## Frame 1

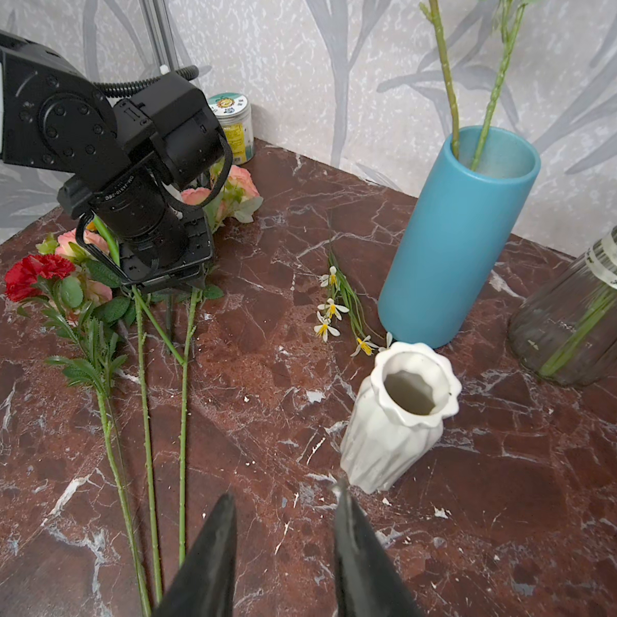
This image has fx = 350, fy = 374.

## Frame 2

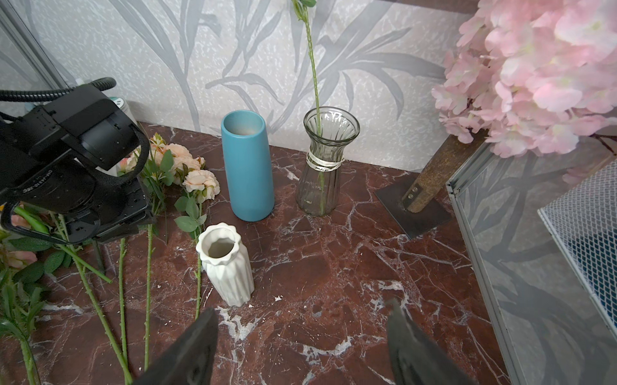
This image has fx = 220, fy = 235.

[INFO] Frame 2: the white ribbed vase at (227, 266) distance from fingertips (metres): 0.21
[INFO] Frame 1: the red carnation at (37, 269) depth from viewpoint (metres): 0.40
